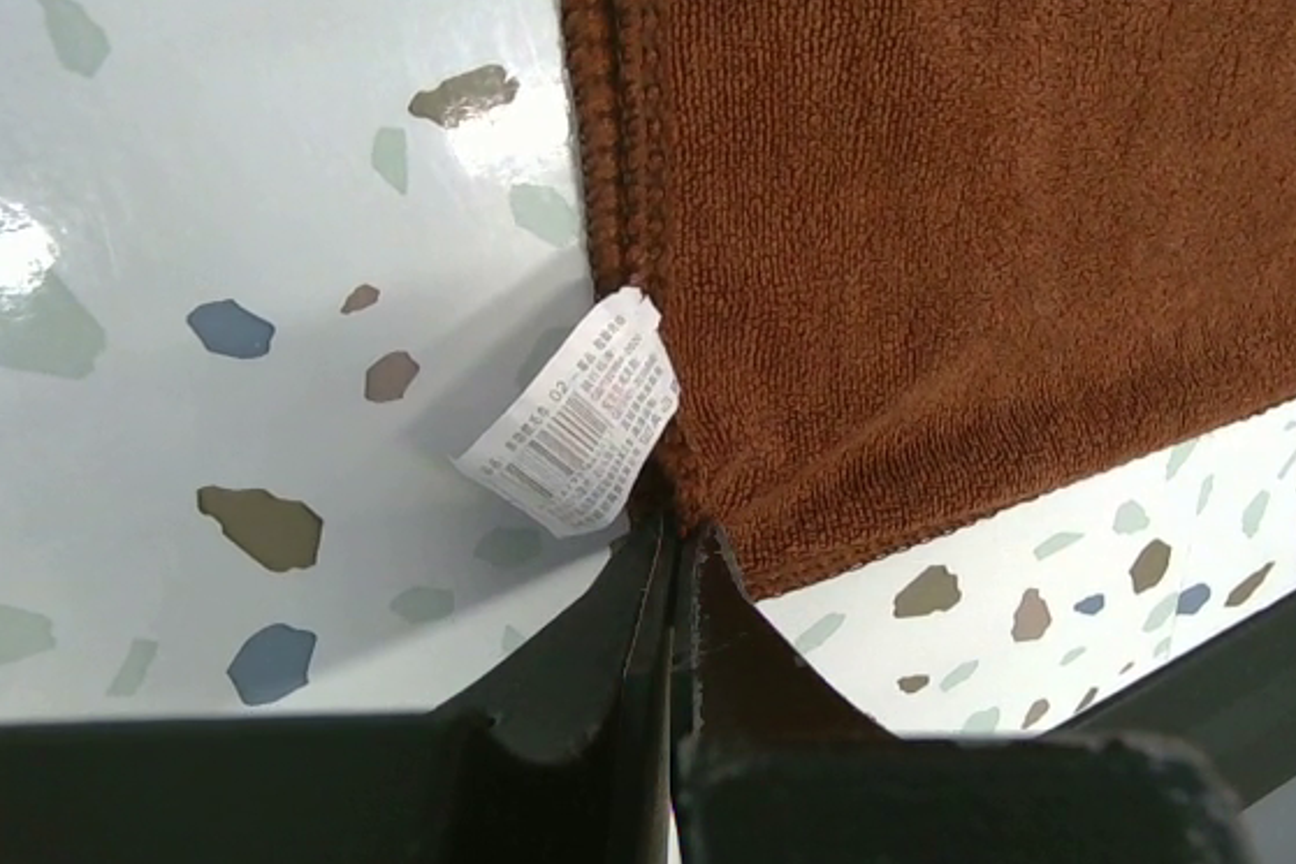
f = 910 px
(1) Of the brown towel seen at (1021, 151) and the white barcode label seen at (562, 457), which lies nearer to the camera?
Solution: the white barcode label
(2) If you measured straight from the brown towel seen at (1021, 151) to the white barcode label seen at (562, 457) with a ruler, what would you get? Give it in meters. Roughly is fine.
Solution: 0.09 m
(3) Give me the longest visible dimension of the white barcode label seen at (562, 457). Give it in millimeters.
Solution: 31 mm
